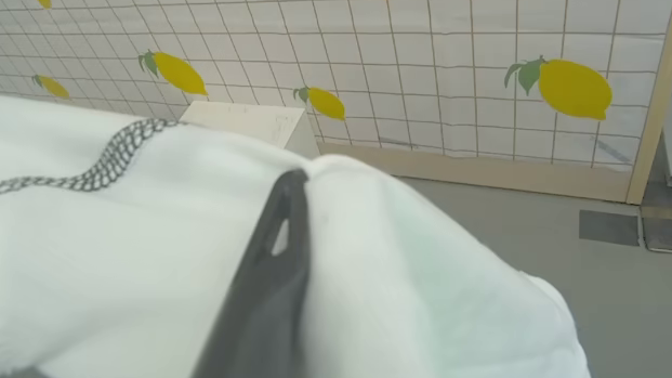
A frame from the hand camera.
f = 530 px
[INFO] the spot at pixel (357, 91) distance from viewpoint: 0.734 metres
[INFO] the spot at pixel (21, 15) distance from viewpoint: 0.849 metres
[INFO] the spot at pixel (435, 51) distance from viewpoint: 0.642 metres
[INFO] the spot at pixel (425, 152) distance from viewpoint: 0.783 metres
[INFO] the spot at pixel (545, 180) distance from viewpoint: 0.742 metres
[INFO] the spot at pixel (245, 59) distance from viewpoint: 0.757 metres
